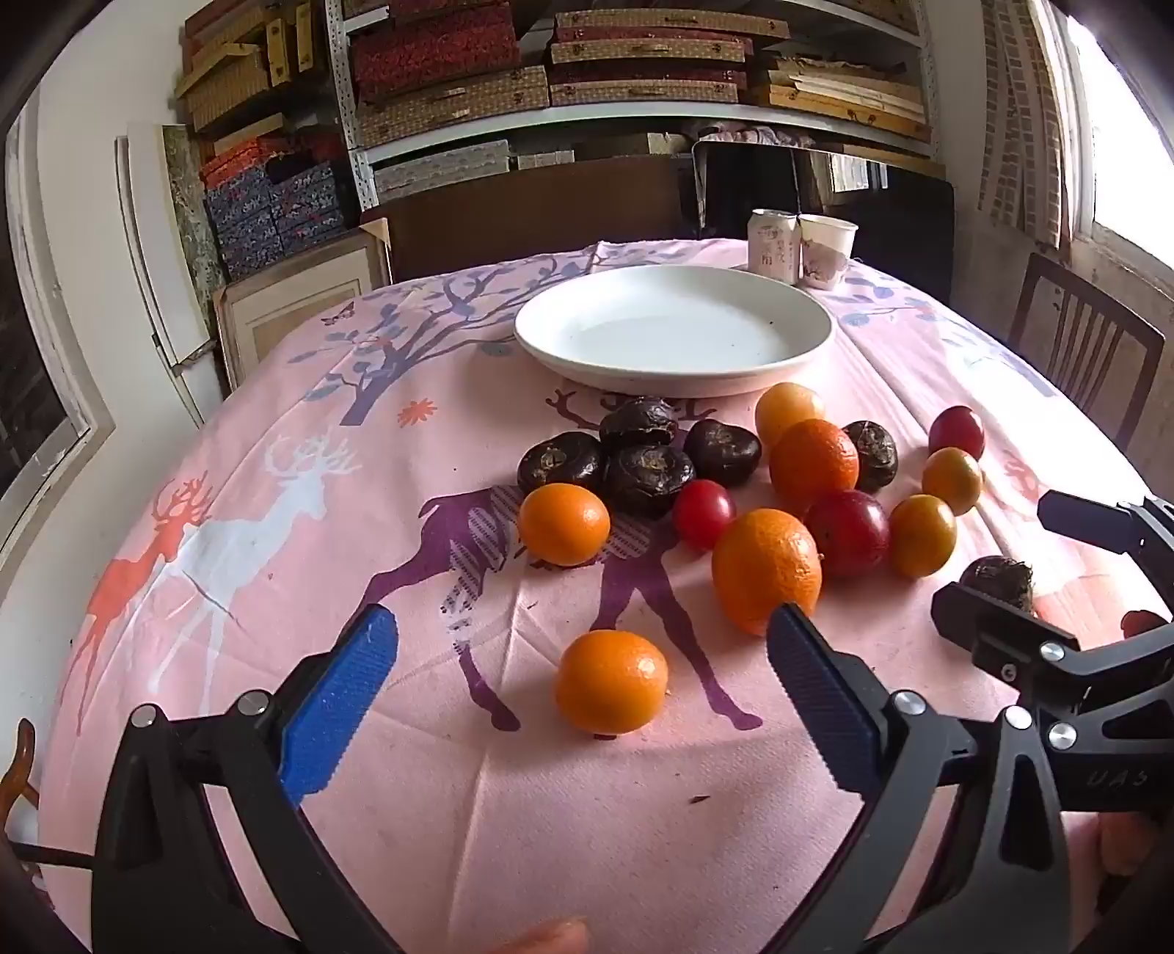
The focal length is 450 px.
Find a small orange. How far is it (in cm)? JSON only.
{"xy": [613, 677], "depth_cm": 12.5}
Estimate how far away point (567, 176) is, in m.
1.01
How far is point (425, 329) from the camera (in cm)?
45.2
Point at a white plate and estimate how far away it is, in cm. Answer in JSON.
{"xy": [646, 329], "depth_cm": 37.0}
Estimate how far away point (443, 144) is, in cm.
96.0
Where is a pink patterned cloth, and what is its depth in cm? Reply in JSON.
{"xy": [356, 472], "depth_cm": 27.3}
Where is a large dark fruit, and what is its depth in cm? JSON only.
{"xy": [723, 452], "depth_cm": 21.8}
